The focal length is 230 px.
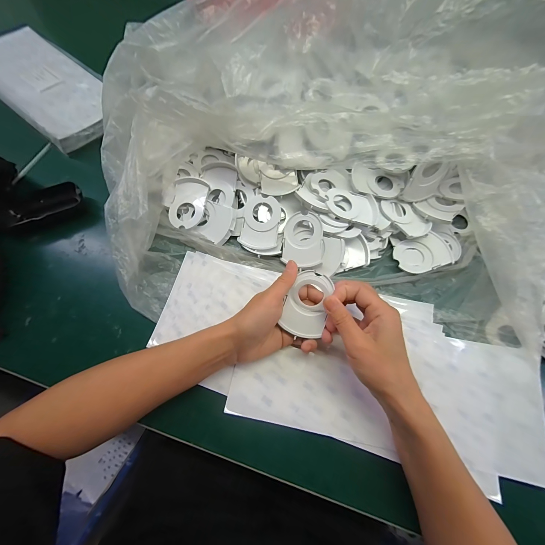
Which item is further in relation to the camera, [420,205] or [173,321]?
[420,205]

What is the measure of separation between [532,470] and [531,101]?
1.339 feet

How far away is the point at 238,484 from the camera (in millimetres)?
326

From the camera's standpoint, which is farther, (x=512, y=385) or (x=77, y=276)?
(x=77, y=276)

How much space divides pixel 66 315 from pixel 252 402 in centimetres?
26.7

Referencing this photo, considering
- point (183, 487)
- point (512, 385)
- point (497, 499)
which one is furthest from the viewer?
point (183, 487)

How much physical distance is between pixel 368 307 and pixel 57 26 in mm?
1962

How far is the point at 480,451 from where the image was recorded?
10.18 inches

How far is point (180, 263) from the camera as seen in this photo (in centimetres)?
33.3

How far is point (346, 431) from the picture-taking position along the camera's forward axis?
0.261 m

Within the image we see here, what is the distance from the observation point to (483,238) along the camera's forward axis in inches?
11.53

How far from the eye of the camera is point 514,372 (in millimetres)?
274

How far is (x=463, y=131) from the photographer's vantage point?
0.291 m

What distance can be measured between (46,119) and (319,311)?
0.539 meters

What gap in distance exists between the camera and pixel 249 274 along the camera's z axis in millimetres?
332

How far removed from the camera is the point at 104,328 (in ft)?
0.993

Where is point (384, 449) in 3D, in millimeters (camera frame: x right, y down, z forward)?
(121, 189, 251)

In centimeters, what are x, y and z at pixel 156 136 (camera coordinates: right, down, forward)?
(-16.8, -19.7, 34.0)

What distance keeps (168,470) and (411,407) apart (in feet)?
1.066

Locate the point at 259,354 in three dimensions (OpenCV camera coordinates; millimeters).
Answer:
(-15, 94, 268)

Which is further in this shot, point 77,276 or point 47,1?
point 47,1

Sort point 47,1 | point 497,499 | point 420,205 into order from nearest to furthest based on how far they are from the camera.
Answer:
1. point 497,499
2. point 420,205
3. point 47,1

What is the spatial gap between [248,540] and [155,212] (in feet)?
1.449
